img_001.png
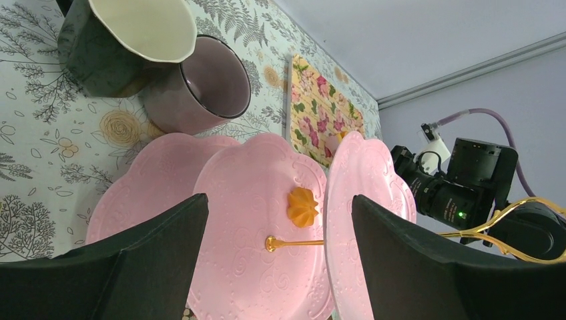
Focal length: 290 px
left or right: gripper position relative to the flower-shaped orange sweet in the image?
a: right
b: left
b
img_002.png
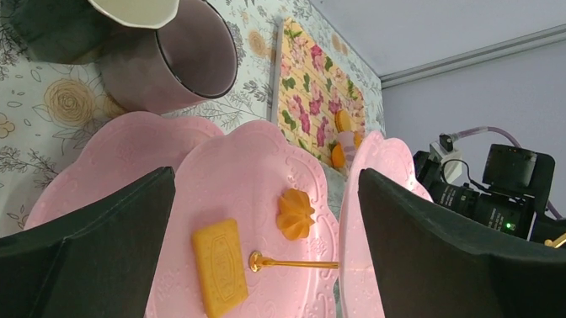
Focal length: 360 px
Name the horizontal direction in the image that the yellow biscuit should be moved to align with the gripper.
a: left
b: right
b
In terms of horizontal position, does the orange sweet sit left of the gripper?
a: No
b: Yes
a
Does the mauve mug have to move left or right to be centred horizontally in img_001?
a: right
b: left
a
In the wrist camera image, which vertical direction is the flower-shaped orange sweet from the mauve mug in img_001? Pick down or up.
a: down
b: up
a
